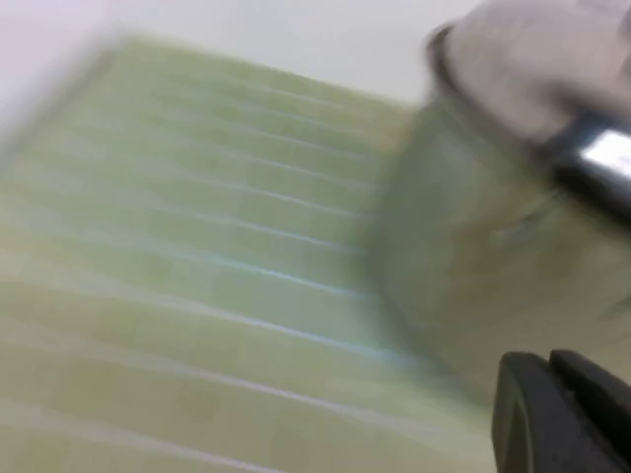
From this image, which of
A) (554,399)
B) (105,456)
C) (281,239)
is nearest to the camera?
(554,399)

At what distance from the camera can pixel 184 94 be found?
47.6cm

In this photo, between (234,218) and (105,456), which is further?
(234,218)

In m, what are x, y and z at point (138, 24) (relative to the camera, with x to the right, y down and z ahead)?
(-0.156, -0.199, 0.541)

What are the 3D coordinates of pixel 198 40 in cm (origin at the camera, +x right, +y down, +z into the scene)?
(-10.4, -18.7, 55.0)

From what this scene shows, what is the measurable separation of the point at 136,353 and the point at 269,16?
14.20 inches

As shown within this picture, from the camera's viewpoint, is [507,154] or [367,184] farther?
[367,184]

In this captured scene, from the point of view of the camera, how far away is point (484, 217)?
0.27 m

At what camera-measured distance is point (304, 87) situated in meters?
0.56

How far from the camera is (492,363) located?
298 mm

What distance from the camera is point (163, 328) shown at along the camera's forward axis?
294 millimetres

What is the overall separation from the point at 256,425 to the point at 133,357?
6.5cm

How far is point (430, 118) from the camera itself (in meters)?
0.29

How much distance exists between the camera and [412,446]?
0.978ft

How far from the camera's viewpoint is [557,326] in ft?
0.89

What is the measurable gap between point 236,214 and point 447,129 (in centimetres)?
15.8

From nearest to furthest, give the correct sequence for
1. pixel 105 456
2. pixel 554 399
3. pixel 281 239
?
1. pixel 554 399
2. pixel 105 456
3. pixel 281 239

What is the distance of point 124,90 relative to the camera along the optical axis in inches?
17.80

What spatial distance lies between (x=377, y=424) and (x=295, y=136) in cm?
26.4

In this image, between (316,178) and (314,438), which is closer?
(314,438)

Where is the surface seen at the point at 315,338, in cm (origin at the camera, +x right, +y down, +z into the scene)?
(0.2, 5.2, 32.7)

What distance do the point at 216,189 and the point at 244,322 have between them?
114mm

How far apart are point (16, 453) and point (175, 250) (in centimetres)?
14.1
